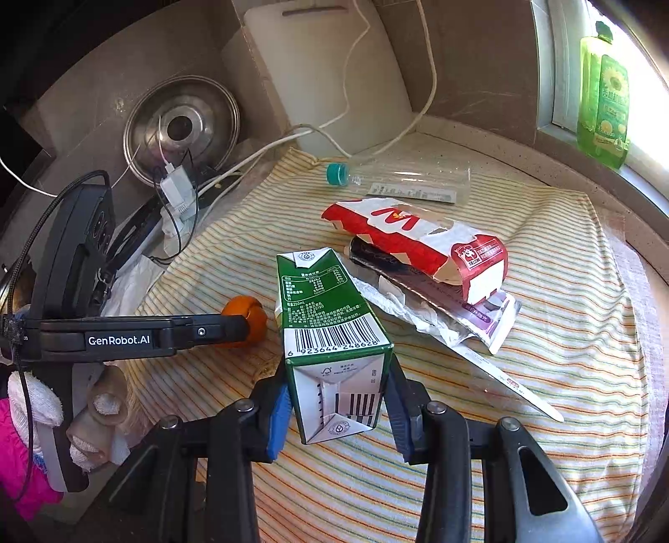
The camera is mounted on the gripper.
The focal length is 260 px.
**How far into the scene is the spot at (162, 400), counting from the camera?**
0.200 m

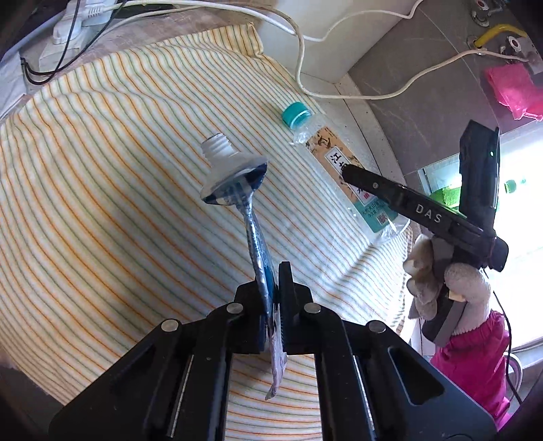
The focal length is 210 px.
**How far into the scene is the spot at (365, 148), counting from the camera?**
0.416 m

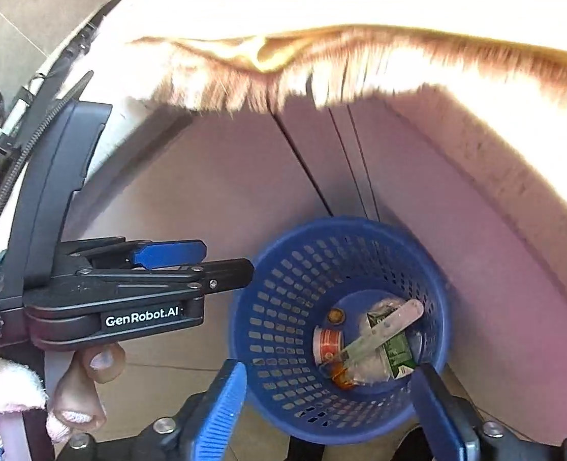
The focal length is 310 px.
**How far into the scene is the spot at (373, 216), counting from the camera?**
0.458 m

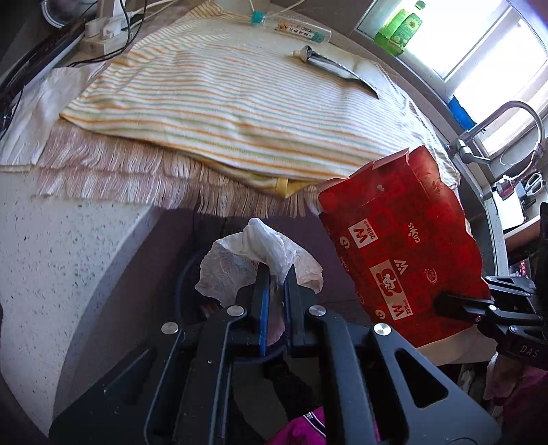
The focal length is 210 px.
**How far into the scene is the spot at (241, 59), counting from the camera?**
0.221 m

